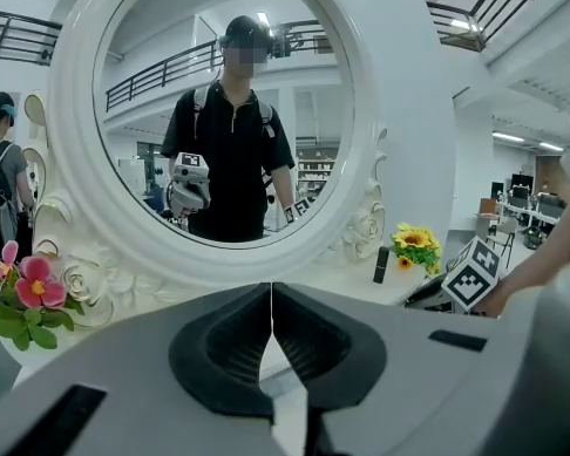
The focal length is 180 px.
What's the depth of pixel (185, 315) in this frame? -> 7.0 cm
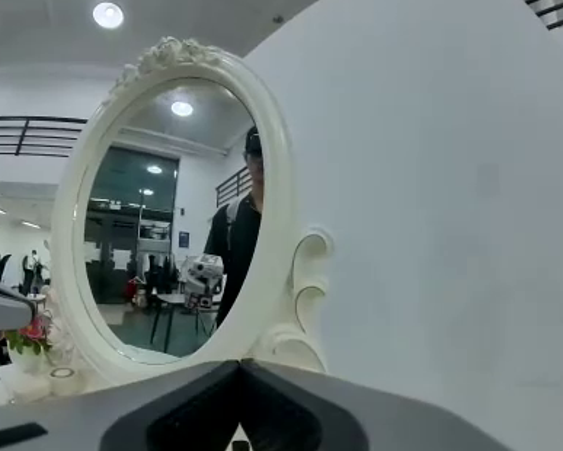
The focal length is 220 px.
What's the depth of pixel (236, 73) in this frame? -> 33.2 cm
